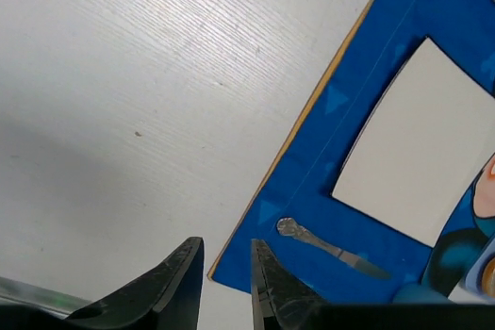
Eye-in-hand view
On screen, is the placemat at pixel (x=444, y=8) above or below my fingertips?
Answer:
In the picture, the placemat at pixel (x=444, y=8) is above the fingertips.
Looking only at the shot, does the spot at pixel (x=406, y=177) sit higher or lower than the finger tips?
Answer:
In the shot, the spot at pixel (x=406, y=177) appears higher than the finger tips.
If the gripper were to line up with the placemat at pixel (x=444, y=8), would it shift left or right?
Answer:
Right, I think.
